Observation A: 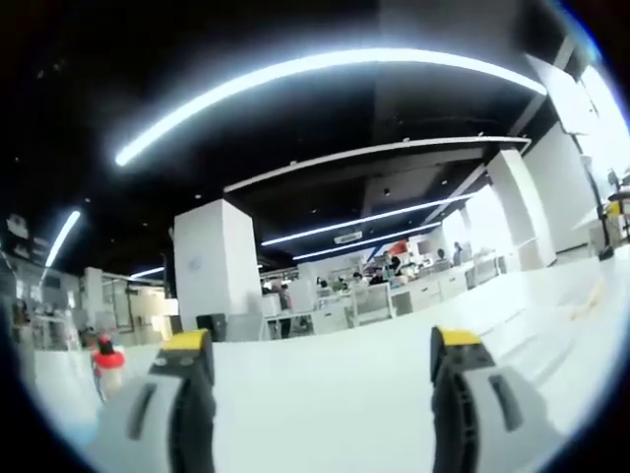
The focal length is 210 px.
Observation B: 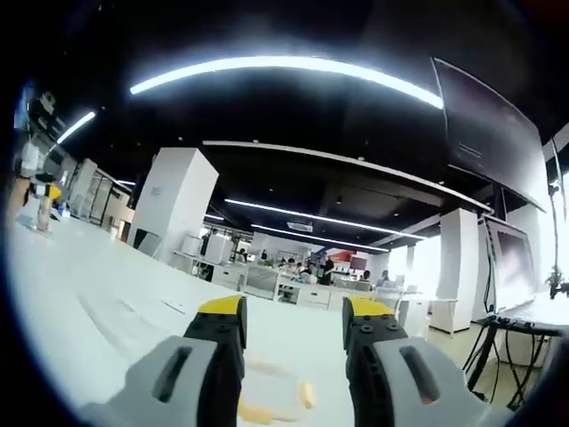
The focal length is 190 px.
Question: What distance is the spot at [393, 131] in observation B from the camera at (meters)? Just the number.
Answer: 2.19

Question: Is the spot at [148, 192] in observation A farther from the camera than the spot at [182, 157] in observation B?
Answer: No

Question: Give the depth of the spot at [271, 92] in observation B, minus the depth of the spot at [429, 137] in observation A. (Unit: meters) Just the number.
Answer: -0.80

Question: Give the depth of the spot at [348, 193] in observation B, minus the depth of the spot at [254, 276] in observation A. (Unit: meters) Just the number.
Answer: 0.53

